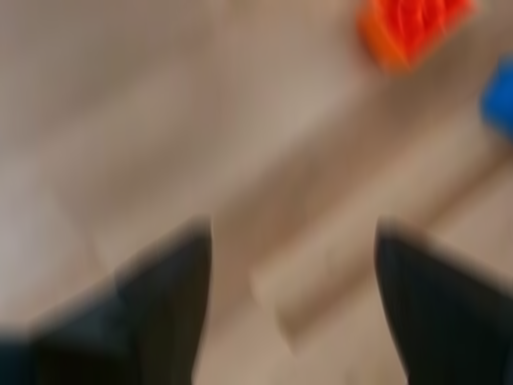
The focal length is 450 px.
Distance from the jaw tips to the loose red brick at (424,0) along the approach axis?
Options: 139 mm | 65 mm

139 mm

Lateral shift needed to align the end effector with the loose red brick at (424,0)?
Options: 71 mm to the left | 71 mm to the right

71 mm to the right

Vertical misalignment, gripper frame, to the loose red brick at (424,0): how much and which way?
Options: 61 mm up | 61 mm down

61 mm up

